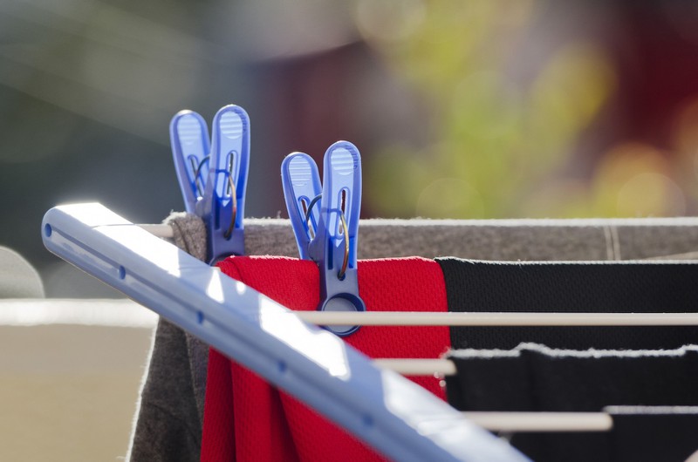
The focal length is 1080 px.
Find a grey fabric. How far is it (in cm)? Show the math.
Position in the image: (173, 377)
Edge pixels: (164, 460), (192, 214)
Size in the image = √((192 - 164)² + (460 - 214)²) = 248 px
Real size ≈ 10.6 cm
Distance = focal length × real size / size in the image = 1080 × 10.6 / 248 = 46.2 cm
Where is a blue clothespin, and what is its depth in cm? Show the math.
Position in the image: (329, 223)
Edge pixels: (327, 150), (343, 335)
Size in the image = √((343 - 327)² + (335 - 150)²) = 186 px
Real size ≈ 7.4 cm
Distance = focal length × real size / size in the image = 1080 × 7.4 / 186 = 43.0 cm
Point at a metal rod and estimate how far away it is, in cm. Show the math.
Position in the image: (542, 422)
Edge pixels: (463, 413), (612, 422)
Size in the image = √((612 - 463)² + (422 - 413)²) = 149 px
Real size ≈ 5.1 cm
Distance = focal length × real size / size in the image = 1080 × 5.1 / 149 = 37.0 cm
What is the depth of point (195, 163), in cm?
49.6
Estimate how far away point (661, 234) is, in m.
0.567
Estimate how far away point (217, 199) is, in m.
0.470
